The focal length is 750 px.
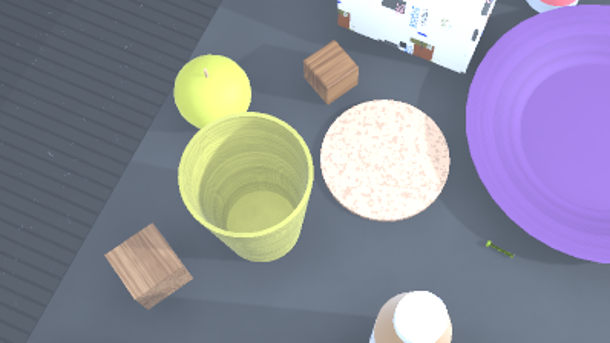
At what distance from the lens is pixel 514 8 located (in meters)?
0.66

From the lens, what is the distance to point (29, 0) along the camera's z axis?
1708 mm

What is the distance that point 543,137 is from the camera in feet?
1.99

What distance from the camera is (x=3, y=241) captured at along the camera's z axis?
4.962 ft

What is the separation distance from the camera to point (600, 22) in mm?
629

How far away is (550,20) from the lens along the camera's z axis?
0.63m

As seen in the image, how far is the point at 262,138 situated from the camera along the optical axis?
1.722 ft

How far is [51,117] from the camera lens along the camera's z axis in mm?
1606

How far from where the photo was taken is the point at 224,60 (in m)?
0.59
